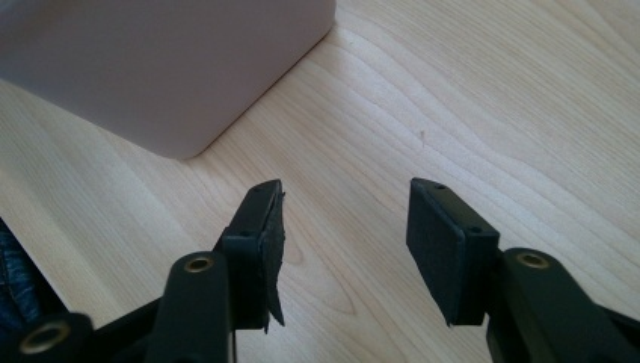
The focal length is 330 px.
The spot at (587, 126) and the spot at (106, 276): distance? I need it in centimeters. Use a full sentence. The estimated distance from the spot at (106, 276) to the spot at (587, 126) is 29.7 cm.
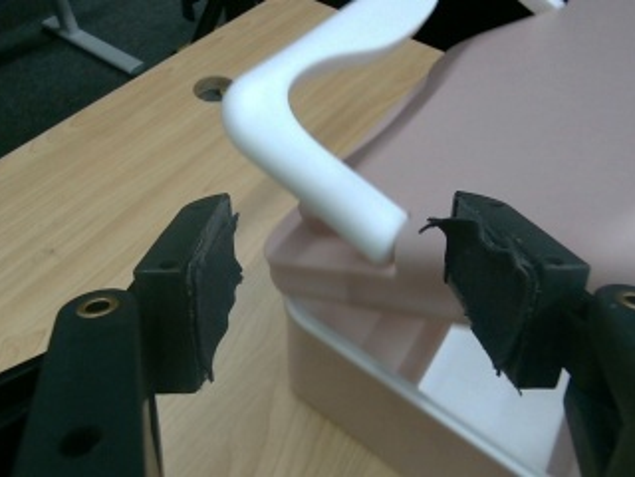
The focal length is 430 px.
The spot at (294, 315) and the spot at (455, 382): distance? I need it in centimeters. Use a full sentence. The estimated distance from the spot at (455, 382) to the spot at (294, 315) is 8.5 cm.
